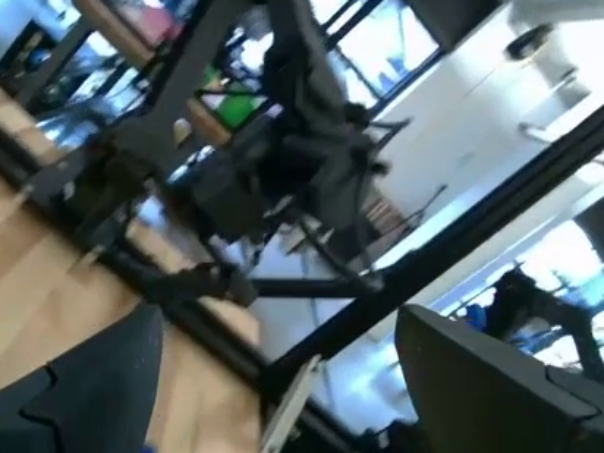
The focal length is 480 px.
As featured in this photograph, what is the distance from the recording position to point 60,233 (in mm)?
552

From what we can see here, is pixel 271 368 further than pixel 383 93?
No

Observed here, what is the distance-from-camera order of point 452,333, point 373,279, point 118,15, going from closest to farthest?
1. point 452,333
2. point 373,279
3. point 118,15

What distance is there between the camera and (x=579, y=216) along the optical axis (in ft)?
15.422

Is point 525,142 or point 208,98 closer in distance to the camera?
point 208,98

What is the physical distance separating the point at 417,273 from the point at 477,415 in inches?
21.68

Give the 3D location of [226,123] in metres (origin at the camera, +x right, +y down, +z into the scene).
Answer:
(-0.318, -0.425, 1.959)

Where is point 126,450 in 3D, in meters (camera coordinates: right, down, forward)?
(-0.030, 0.038, 0.077)

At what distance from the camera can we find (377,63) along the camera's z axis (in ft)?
15.557

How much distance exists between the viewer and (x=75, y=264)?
53.6cm

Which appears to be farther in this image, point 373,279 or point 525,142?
point 525,142

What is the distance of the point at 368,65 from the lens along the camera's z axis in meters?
4.757

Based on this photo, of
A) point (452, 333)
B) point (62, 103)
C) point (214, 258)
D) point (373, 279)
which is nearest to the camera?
point (452, 333)

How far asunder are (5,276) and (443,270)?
501mm

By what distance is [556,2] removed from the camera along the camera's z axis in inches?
158.71

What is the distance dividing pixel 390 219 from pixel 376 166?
14.785 feet

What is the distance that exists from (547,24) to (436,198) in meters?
1.682

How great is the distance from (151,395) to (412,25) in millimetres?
5001

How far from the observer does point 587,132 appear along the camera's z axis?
574mm

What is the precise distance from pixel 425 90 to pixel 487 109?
572 mm

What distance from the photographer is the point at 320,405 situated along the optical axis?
2.469 feet

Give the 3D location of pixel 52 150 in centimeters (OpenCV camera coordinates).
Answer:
(-36.9, -11.3, 66.2)

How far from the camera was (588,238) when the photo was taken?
15.407ft
